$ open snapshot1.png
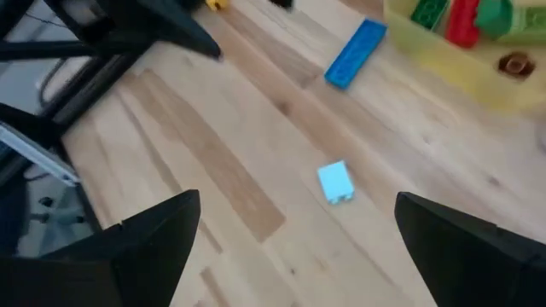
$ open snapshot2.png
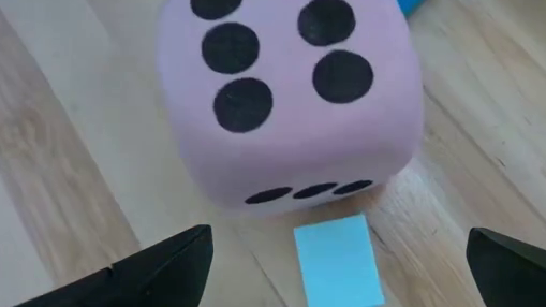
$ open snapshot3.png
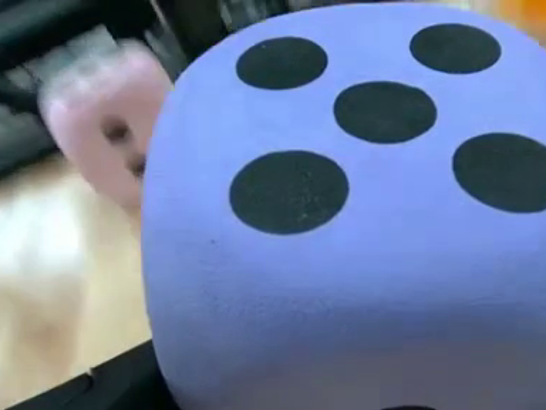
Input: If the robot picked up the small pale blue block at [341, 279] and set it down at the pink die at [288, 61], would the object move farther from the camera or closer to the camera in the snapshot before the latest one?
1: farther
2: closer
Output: 2: closer
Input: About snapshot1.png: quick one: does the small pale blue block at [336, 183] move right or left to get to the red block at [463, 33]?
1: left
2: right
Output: 2: right
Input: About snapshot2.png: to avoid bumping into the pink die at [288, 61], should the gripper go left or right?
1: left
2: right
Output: 2: right
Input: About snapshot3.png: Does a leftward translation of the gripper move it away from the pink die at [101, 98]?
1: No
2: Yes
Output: 1: No
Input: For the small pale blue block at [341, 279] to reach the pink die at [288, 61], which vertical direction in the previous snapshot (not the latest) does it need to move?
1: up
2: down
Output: 1: up
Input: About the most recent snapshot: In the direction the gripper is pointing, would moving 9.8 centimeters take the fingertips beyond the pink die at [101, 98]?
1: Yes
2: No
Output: 2: No
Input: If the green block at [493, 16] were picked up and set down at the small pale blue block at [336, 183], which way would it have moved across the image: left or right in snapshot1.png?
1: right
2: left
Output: 2: left
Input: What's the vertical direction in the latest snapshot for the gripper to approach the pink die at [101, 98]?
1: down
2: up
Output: 2: up
